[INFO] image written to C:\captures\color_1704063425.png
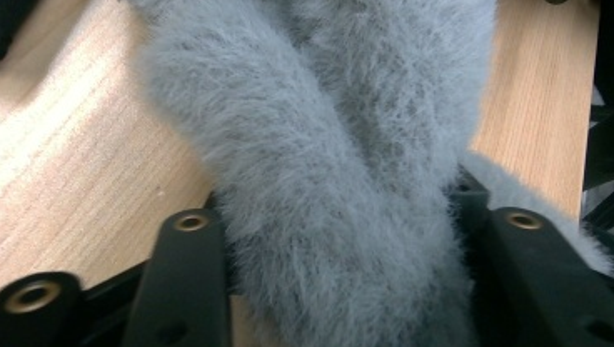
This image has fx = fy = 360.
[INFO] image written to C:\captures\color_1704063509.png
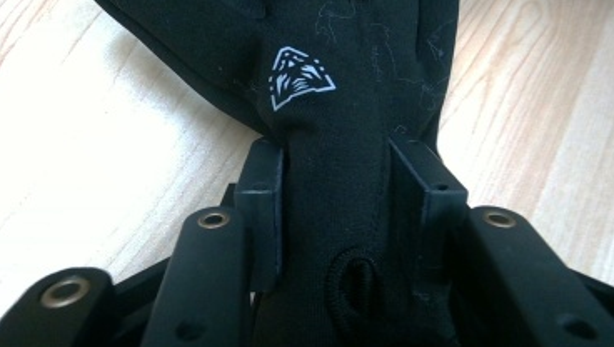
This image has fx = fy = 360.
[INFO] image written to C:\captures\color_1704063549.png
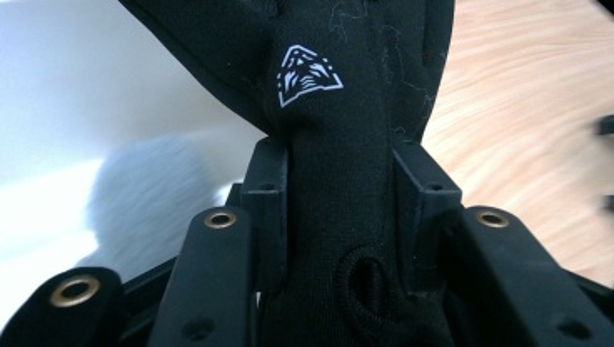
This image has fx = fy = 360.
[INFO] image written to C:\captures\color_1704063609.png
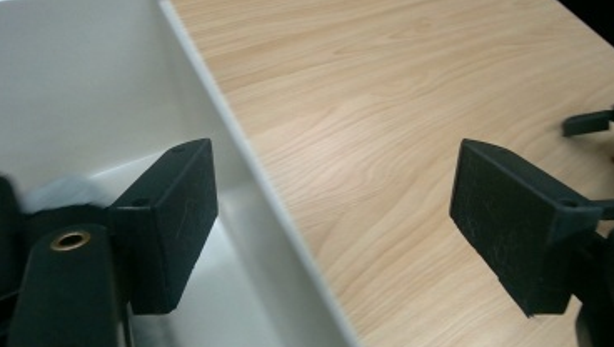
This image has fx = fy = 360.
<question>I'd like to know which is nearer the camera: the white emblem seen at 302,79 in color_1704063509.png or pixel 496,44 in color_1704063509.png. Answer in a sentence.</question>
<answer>The white emblem seen at 302,79 in color_1704063509.png is in front.</answer>
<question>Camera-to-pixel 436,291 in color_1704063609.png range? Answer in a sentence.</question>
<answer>It's roughly 11.0 inches from the lens.</answer>
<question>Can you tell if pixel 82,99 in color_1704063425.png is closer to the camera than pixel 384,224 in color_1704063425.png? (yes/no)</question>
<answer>No.</answer>
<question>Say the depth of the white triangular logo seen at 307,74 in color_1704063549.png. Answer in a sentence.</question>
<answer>The camera is 3.8 inches from the white triangular logo seen at 307,74 in color_1704063549.png.</answer>
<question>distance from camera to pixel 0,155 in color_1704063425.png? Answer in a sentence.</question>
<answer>I'd say 3.6 inches.</answer>
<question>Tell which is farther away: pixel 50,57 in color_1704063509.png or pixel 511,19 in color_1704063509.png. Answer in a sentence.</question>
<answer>The farther one is pixel 511,19 in color_1704063509.png.</answer>
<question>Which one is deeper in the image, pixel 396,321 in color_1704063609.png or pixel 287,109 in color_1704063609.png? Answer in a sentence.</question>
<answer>Pixel 287,109 in color_1704063609.png, it's more distant.</answer>
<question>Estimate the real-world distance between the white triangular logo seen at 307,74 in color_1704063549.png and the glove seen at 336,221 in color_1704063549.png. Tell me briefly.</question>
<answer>Close to 1.5 inches.</answer>
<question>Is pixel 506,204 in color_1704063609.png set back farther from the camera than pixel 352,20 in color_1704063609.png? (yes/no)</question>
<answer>No.</answer>
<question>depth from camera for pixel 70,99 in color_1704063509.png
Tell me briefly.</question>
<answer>Roughly 4.5 inches from the viewpoint.</answer>
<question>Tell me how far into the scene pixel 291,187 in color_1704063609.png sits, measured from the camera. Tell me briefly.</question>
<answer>About 11.9 inches.</answer>
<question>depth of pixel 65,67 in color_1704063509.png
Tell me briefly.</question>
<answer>Around 4.6 inches.</answer>
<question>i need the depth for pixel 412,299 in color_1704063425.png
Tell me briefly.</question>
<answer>Estimated at 2.8 inches.</answer>
